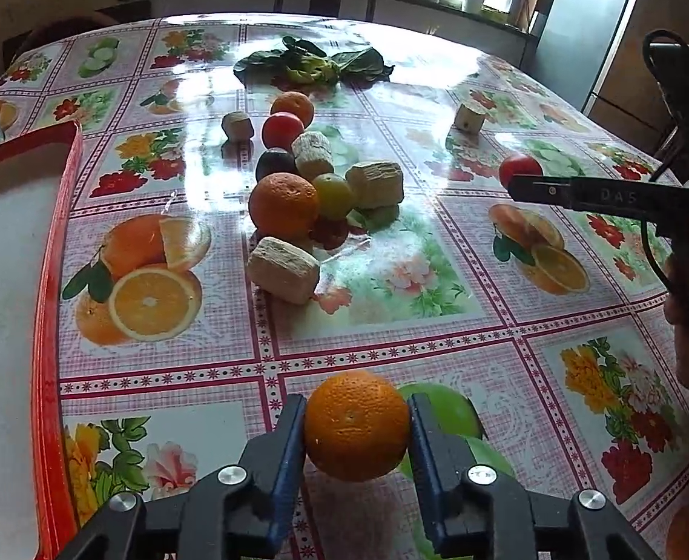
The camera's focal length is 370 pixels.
extra camera distance point (x=65, y=286) compared to point (x=413, y=506) = 0.040m
depth order point (x=187, y=378) vs point (x=380, y=272) - farther = point (x=380, y=272)
shallower of point (x=399, y=516) and point (x=284, y=283) = point (x=399, y=516)
Euclidean distance point (x=284, y=283) to point (x=65, y=286) = 0.121m
